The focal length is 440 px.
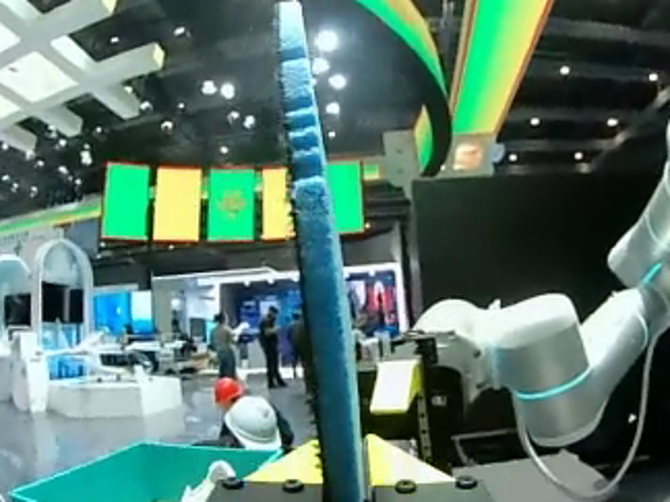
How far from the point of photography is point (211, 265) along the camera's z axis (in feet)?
23.73

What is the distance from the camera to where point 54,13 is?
3731 millimetres

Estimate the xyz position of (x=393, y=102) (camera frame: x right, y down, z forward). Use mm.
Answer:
(876, -2310, 6460)

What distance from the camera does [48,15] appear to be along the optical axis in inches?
147.04

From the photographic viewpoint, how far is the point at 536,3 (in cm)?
353.4

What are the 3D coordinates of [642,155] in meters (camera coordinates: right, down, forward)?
(5.511, -1.845, 6.403)

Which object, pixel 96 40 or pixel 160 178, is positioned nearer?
pixel 96 40

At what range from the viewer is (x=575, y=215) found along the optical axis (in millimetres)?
2150

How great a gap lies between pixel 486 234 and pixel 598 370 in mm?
1900

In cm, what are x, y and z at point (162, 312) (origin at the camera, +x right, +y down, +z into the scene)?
(-295.7, 101.4, 701.5)

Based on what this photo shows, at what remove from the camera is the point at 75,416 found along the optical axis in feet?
15.60

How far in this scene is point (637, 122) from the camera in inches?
242.28

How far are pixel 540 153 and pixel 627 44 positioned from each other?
281.4cm

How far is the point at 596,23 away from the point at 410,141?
3482 millimetres

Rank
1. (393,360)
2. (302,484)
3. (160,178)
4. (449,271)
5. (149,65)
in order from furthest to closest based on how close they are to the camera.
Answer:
1. (160,178)
2. (149,65)
3. (449,271)
4. (393,360)
5. (302,484)

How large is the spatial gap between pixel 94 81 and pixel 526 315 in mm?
6207

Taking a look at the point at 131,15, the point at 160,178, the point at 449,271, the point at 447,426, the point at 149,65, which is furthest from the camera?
the point at 160,178

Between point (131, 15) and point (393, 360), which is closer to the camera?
point (393, 360)

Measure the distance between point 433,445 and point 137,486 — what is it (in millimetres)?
655

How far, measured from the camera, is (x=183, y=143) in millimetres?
7066

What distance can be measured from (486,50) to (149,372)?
6.24m

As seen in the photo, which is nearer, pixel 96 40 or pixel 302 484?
pixel 302 484

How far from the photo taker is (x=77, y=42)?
4662 mm
